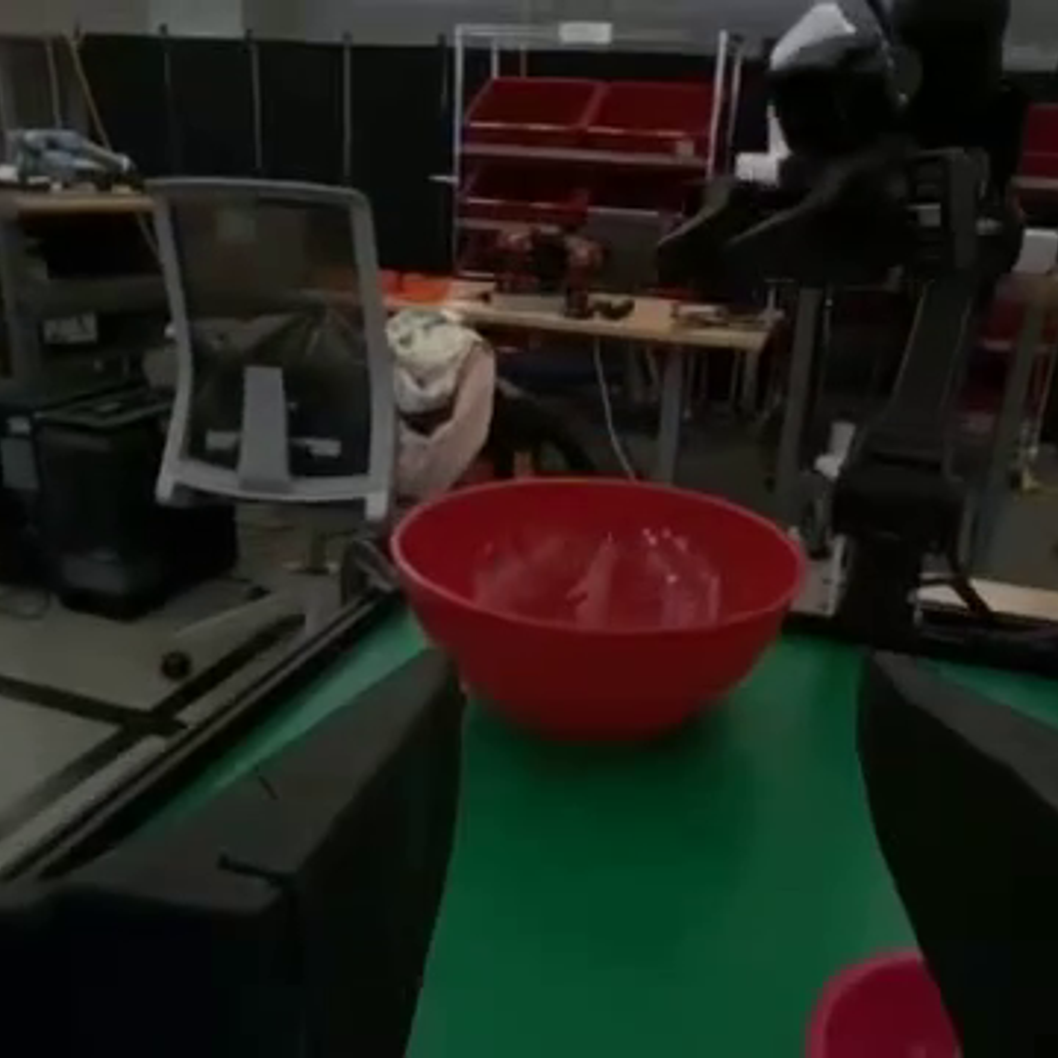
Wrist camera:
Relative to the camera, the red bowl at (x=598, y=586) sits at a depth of 0.68 m.
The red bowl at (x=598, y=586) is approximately 0.21 m in width.
